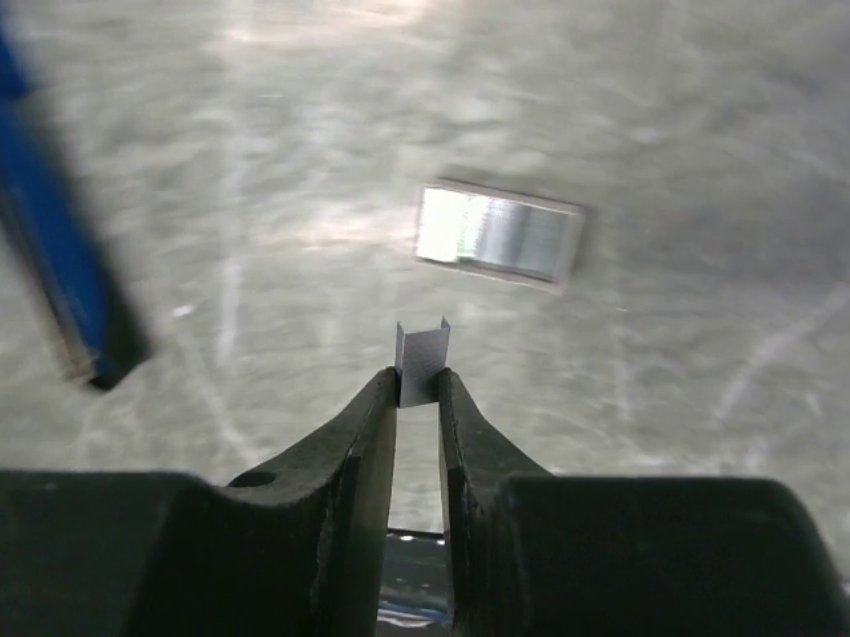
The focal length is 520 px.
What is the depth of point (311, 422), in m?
0.266
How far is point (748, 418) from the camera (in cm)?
20.3
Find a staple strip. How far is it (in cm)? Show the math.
Position in the image: (425, 348)
Edge pixels: (394, 361), (445, 364)
Size in pixels = sqrt((445 - 394)**2 + (364 - 361)**2) = 51 px
True size ~ 1.4 cm
Distance = focal length * true size / size in pixels = 520 * 1.4 / 51 = 14.3 cm
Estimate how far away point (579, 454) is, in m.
0.231
